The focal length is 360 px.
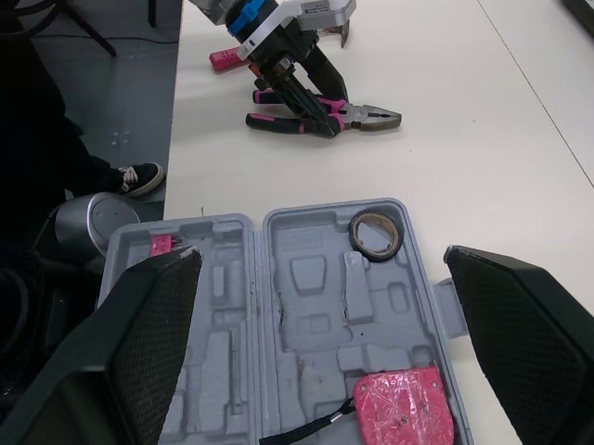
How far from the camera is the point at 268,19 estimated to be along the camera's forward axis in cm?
28.9

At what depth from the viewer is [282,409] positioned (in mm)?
230

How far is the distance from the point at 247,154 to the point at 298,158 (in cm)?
5.2

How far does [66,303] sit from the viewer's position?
1.169 feet

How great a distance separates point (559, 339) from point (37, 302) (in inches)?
15.39

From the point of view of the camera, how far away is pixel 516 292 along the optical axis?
71 mm

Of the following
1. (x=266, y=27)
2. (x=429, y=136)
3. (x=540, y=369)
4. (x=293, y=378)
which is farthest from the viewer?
(x=429, y=136)

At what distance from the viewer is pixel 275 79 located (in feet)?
1.056

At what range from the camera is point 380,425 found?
21.9cm

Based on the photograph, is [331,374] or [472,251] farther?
[331,374]

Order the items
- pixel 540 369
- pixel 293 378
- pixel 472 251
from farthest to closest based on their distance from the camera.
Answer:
pixel 293 378 → pixel 472 251 → pixel 540 369

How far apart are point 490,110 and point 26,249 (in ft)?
1.608

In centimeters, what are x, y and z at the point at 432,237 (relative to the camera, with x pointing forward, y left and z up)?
(30.8, -11.4, -1.1)

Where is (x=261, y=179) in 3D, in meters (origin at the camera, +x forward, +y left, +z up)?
(0.346, 0.035, 0.043)

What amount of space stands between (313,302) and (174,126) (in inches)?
9.68

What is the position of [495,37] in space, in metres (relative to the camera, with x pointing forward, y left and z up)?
(0.434, -0.238, 0.227)

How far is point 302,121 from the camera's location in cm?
35.2

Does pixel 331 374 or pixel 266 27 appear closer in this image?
pixel 331 374

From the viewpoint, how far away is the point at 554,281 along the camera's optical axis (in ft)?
0.231

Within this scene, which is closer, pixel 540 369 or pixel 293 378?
pixel 540 369

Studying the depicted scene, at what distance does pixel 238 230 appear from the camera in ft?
0.973

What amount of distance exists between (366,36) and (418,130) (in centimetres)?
16.1

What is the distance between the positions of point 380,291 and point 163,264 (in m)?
0.221
